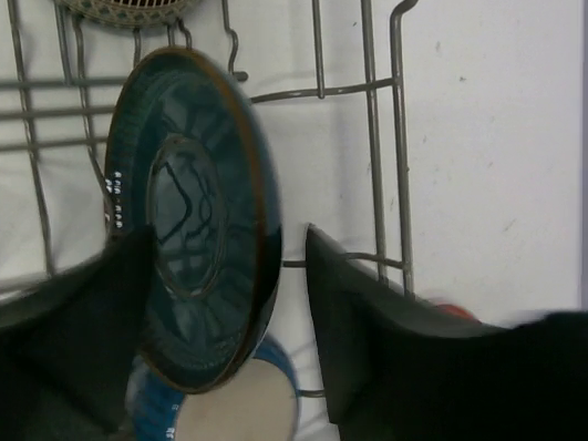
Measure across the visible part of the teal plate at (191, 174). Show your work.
True span ≈ 12.1 cm
Edges: (173, 48), (219, 384)
Span in the image = √((219 - 173)² + (384 - 48)²) = 339 px
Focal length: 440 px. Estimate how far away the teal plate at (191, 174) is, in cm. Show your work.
Depth = focal length · true span / span in the image = 440 · 12.1 / 339 = 15.7 cm
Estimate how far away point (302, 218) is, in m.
0.298
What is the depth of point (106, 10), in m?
0.204
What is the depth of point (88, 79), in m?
0.228
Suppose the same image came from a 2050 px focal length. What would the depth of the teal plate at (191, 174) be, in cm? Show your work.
Depth = focal length · true span / span in the image = 2050 · 12.1 / 339 = 73.2 cm
